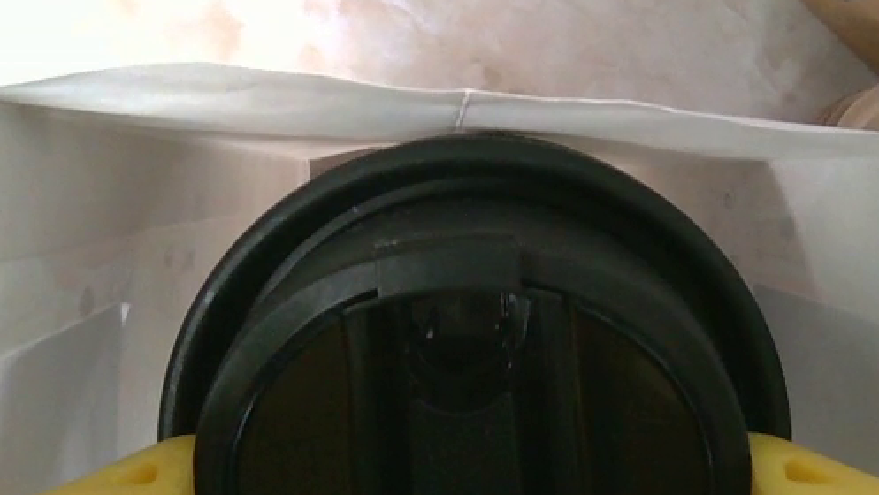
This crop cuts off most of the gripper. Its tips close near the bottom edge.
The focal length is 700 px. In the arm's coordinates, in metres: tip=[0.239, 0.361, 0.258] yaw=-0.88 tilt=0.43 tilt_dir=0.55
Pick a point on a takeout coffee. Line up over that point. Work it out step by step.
Takeout coffee: at (467, 370)
Where the gripper would land: (471, 480)
Offset right in the picture ~ -0.001 m
Offset up in the picture ~ 0.018 m
Picture right, in the arm's axes = (cos(yaw), sin(yaw)) = (cos(-0.88), sin(-0.88)) = (0.637, -0.771)
Picture up, in the arm's axes = (-sin(yaw), cos(yaw)) = (0.771, 0.637)
Move = offset right * picture right + offset up * picture up = -0.001 * (0.637, -0.771) + 0.018 * (0.771, 0.637) = (0.013, 0.012) m
Goal = tip + move = (0.239, 0.361) + (0.013, 0.012) = (0.252, 0.373) m
Length of the move = sqrt(0.013**2 + 0.012**2) = 0.018 m
Already lined up (within 0.02 m)? 0.018 < 0.02, so yes
